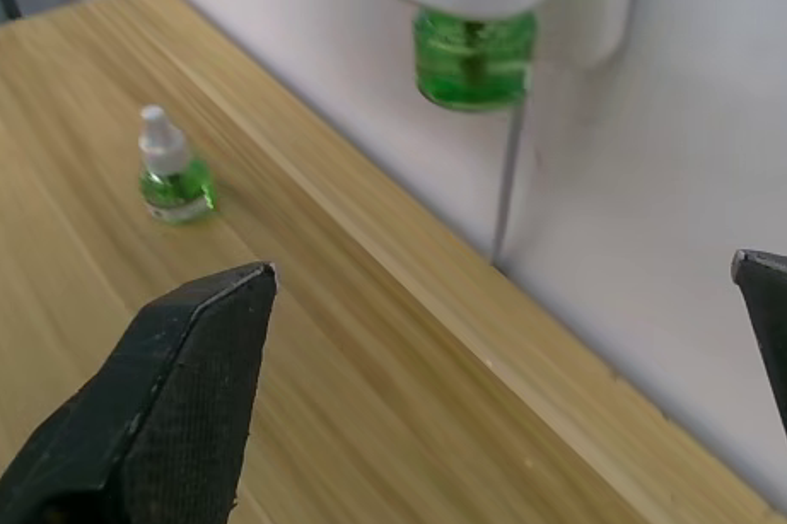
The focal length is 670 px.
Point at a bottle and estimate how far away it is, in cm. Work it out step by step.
Pixel: (176, 185)
Opposite edges: (156, 106), (185, 222)
Apparent size = √((185 - 156)² + (222 - 106)²) = 120 px
Actual size ≈ 7.5 cm
Depth = focal length × actual size / apparent size = 670 × 7.5 / 120 = 41.9 cm
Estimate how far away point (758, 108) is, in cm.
24.6
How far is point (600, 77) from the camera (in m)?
0.293
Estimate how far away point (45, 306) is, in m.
0.373
